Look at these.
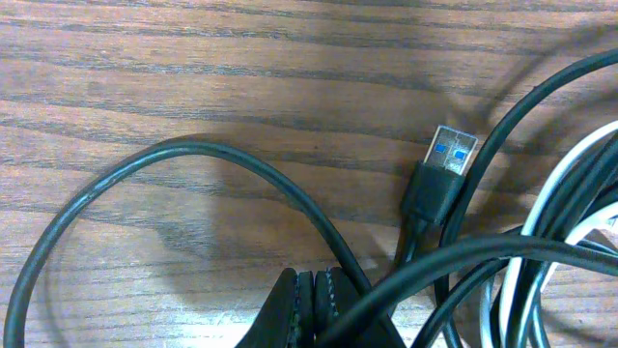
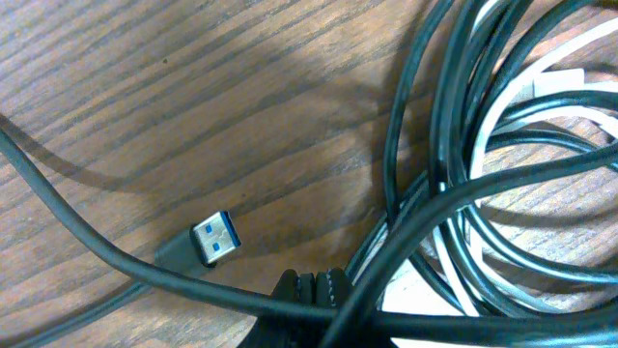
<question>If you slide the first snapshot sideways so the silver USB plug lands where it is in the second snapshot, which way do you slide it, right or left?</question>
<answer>Left</answer>
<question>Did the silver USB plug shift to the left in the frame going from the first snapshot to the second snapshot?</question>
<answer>Yes</answer>
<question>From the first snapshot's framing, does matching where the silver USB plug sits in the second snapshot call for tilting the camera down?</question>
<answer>No</answer>
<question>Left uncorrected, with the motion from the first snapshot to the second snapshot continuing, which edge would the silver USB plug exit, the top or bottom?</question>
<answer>Bottom</answer>
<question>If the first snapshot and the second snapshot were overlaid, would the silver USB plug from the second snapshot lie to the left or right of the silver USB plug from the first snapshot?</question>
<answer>Left</answer>
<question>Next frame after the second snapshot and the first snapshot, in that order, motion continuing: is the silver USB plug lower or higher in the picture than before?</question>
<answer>Higher</answer>
